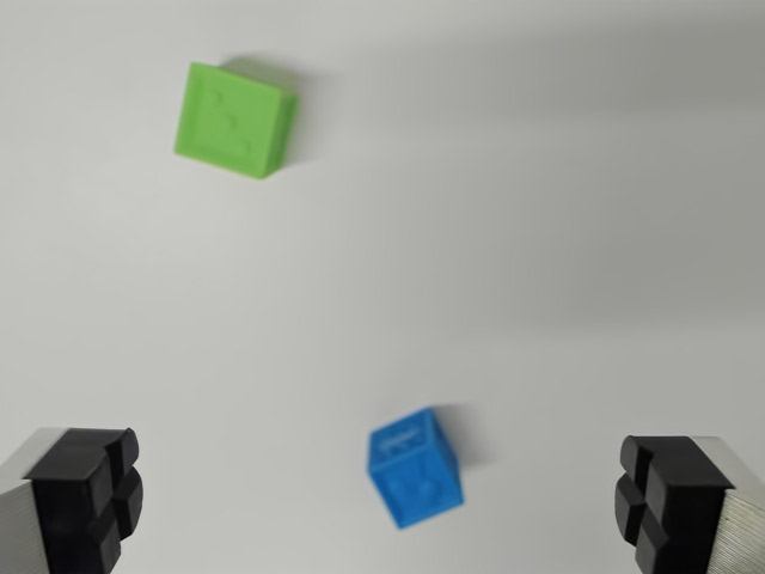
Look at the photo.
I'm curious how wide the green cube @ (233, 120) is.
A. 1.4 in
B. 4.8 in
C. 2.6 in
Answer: C
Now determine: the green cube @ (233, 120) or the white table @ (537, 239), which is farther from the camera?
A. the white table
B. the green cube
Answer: A
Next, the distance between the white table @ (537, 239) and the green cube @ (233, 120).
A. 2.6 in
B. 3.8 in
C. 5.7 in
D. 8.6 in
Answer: D
